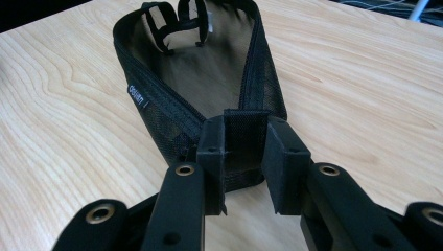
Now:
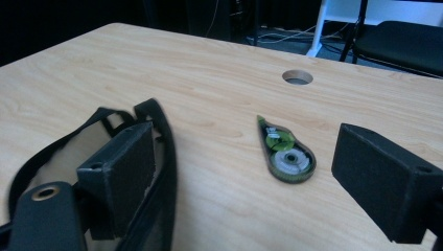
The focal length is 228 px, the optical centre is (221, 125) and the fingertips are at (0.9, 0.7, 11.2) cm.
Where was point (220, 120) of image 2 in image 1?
[388, 154]
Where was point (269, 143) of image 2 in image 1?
out of view
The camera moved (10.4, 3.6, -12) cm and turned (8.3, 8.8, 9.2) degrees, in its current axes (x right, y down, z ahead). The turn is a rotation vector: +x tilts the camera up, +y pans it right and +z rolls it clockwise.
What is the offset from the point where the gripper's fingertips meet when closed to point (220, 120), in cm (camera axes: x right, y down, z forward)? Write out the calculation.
Same point in image 1: (388, 154)
Lens distortion: small
With the camera's turn undone = (388, 154) rotated by (-8.3, -8.8, -9.2) degrees = (347, 161)
Disparity in x = 347 - 220 = 127 px
Pixels from centre = 347 - 221 = 126 px
Depth = (focal length * move right - pixels from centre * move ahead) / disparity = (228 * 10.4 - 126 * (-12)) / 127 = (2371.2 - (-1512)) / 127 = 3883.2 / 127 = 30.6 cm
Right of the camera: about 0.0 cm
Down from the camera: about -0.6 cm
Offset = (right, down, depth) - fingertips = (0.0, -0.6, 30.6) - (0.9, 0.7, 11.2) = (-0.9, -1.3, 19.4) cm
Between the fingers? no
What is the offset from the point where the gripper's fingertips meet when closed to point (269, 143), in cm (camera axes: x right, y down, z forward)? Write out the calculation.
Same point in image 1: out of view, so can't triangulate
Estimated depth: about 25.3 cm
Right of the camera = (x - centre x) * depth / focal length = (269 - 221) * 25.3 / 228 = 5.3 cm
Down from the camera = (y - centre y) * depth / focal length = (143 - 125) * 25.3 / 228 = 2.0 cm
Offset = (right, down, depth) - fingertips = (5.3, 2.0, 25.3) - (0.9, 0.7, 11.2) = (4.4, 1.3, 14.1) cm
Between the fingers? no
